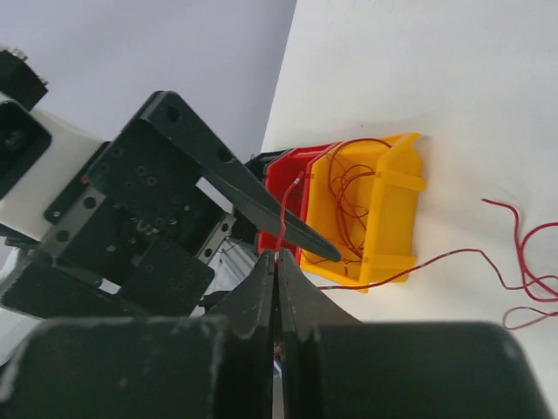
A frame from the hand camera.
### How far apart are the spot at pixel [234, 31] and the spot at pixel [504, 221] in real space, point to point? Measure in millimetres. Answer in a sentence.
In the real scene, the spot at pixel [234, 31] and the spot at pixel [504, 221] are separated by 634 millimetres, point to point.

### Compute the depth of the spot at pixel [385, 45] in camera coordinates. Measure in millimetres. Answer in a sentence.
From where the picture was taken, the spot at pixel [385, 45] is about 465 millimetres away.

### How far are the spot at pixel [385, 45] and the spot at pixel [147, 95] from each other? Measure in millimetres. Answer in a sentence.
In the real scene, the spot at pixel [385, 45] and the spot at pixel [147, 95] are separated by 455 millimetres, point to point.

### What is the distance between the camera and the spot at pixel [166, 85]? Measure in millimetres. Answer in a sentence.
Measured from the camera, the spot at pixel [166, 85] is 679 millimetres away.

